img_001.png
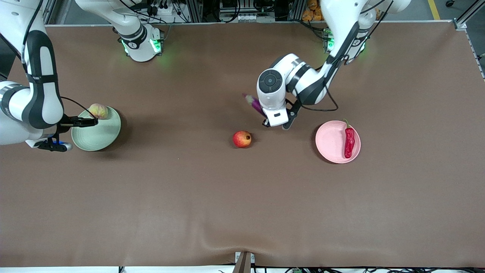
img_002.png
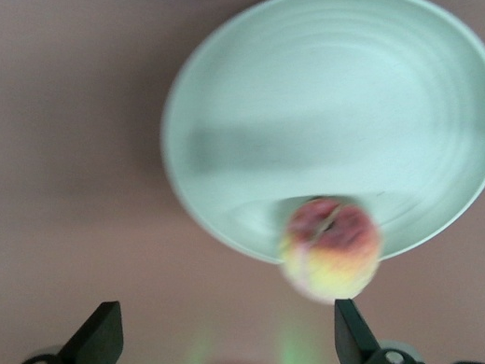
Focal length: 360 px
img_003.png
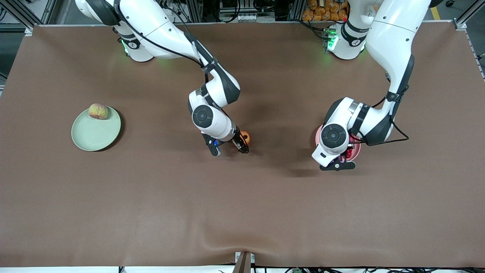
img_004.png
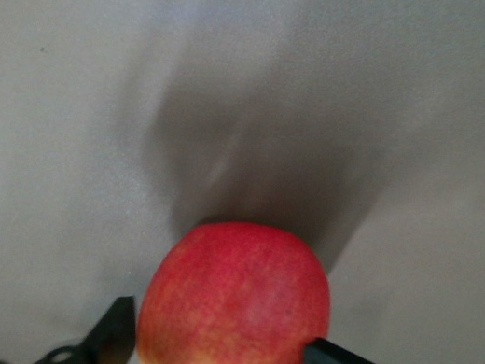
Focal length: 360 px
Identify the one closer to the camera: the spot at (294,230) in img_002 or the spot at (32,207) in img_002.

the spot at (294,230) in img_002

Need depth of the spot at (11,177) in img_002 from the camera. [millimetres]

~325 mm

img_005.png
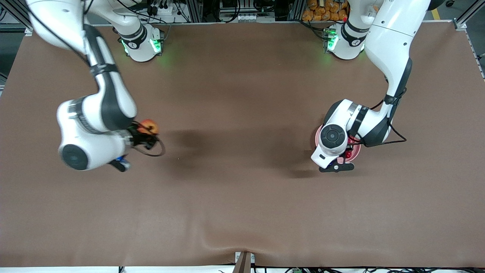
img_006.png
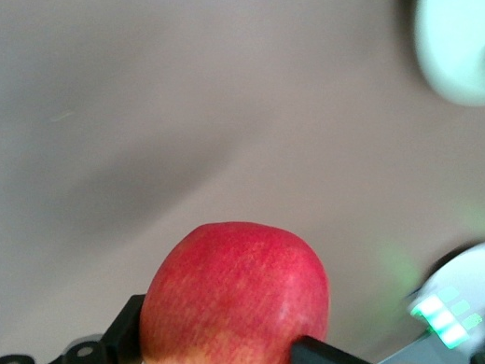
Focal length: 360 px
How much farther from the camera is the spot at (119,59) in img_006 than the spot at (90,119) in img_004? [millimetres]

116 mm

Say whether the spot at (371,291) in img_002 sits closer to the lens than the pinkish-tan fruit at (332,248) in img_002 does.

no

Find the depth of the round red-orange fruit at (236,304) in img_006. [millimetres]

~135 mm

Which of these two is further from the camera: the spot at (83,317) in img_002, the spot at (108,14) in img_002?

the spot at (83,317) in img_002

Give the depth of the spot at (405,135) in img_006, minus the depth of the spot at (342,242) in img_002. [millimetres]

122 mm

